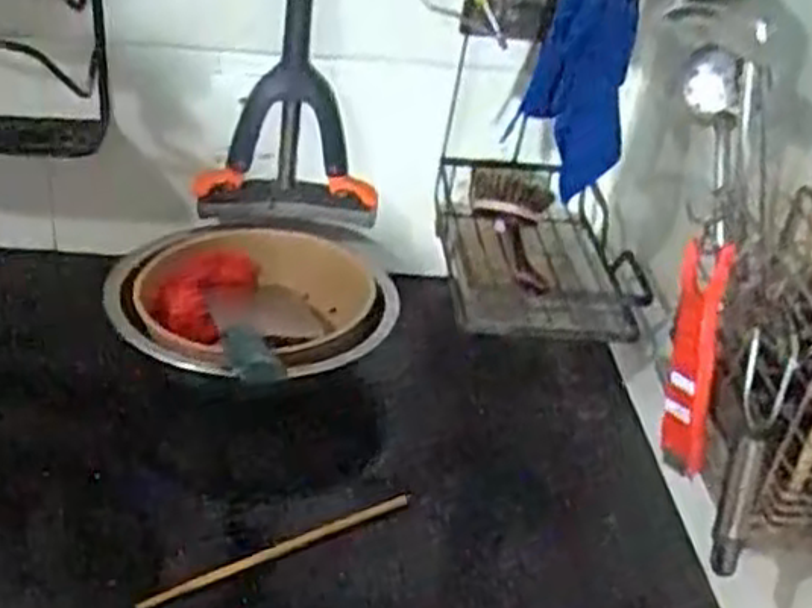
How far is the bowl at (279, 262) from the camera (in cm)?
93.0
